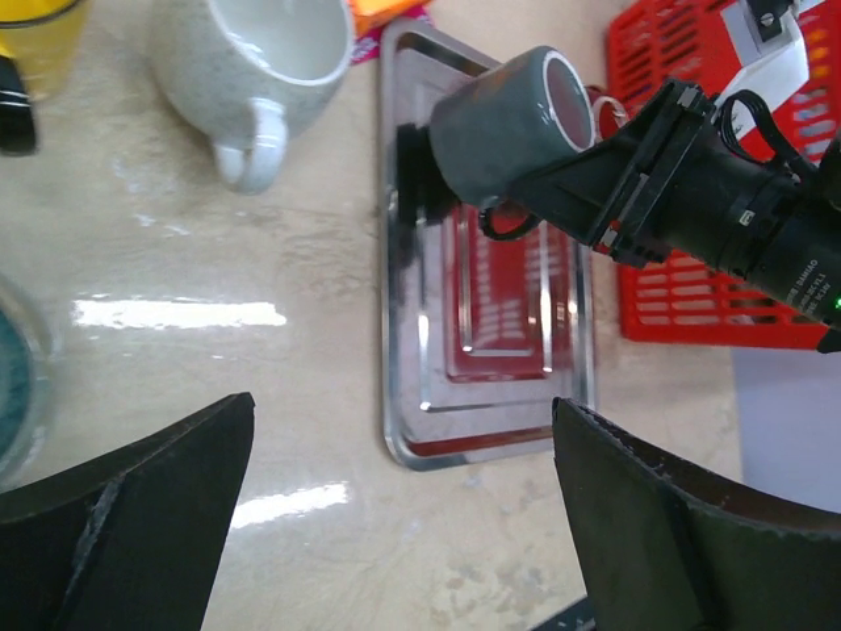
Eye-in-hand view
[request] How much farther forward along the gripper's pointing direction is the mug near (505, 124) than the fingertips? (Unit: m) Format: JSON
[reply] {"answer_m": 0.234}
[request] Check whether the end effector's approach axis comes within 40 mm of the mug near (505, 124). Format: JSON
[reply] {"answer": false}
